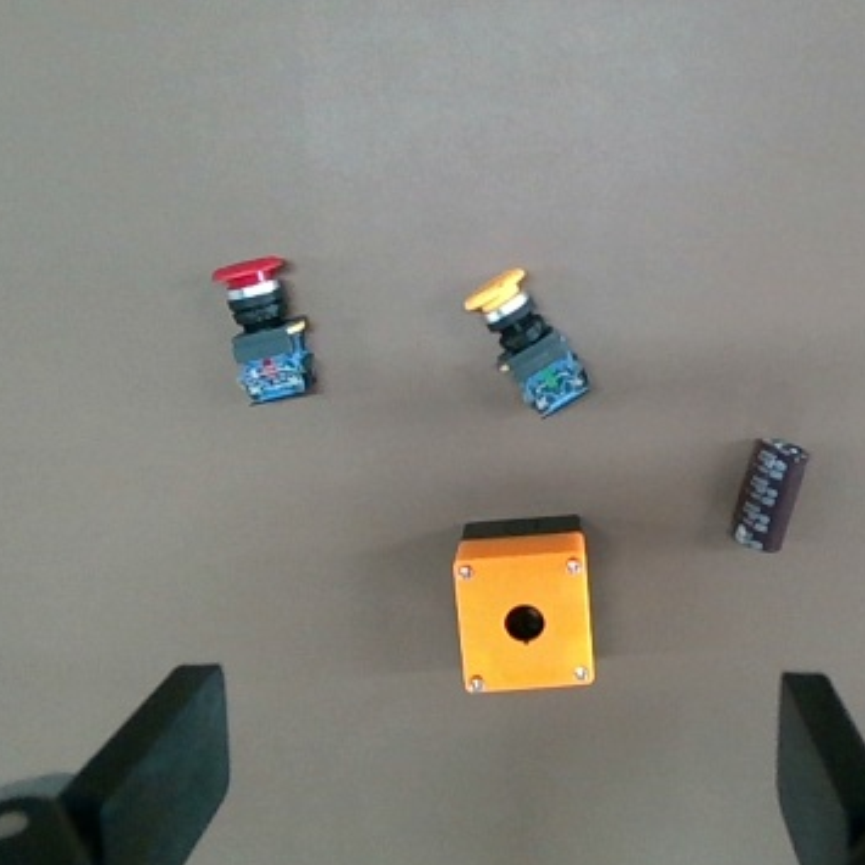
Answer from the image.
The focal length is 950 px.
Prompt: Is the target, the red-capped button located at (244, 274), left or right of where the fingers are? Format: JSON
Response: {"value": "left"}

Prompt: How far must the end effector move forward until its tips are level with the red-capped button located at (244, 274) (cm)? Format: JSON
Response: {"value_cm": 36.3}

